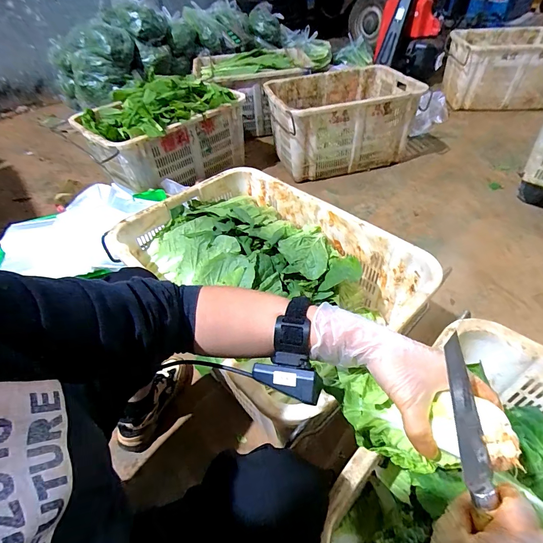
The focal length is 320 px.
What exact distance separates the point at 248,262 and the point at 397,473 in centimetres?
48.5

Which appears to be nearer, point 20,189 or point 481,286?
point 481,286

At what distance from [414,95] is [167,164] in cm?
113.4

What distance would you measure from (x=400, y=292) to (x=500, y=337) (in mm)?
257

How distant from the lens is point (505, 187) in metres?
1.47

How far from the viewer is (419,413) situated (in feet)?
0.87

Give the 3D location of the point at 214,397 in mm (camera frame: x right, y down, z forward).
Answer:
(-152, 339, 862)

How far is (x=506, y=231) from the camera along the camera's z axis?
126.4 centimetres

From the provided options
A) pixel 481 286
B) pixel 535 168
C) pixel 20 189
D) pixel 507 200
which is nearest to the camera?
pixel 481 286

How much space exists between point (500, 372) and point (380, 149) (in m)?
1.32

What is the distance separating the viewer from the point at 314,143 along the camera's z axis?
1.45 metres

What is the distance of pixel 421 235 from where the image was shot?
1.30 meters

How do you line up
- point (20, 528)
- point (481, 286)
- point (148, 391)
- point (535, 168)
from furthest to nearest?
1. point (535, 168)
2. point (481, 286)
3. point (148, 391)
4. point (20, 528)

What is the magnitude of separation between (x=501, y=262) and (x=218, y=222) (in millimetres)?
1017

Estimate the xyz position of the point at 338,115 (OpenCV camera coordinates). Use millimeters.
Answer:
(296, -684, 1408)

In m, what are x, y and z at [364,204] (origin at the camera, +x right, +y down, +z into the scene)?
(0.418, -0.300, 1.440)

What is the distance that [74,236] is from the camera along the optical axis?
46.49 inches

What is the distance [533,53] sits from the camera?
1.88 m

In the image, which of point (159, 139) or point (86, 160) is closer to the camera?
point (159, 139)

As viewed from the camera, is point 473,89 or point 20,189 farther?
point 473,89

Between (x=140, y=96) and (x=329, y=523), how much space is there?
5.274ft

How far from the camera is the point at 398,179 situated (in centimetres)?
156.7

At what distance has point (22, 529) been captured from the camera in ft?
0.60
